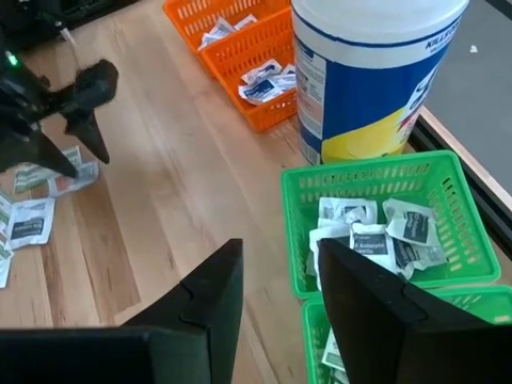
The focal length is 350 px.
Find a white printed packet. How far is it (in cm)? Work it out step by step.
Position in the image: (29, 227)
Opposite edges: (27, 245), (33, 199)
Span in the image = sqrt((33 - 27)^2 + (245 - 199)^2) = 46 px
Actual span ≈ 5.4 cm
Depth = focal length * actual span / span in the image = 350 * 5.4 / 46 = 41.1 cm
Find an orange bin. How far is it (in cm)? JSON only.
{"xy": [261, 43], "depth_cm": 42.0}
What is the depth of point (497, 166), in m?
1.241
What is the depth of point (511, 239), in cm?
29.5
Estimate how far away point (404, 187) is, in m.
0.332
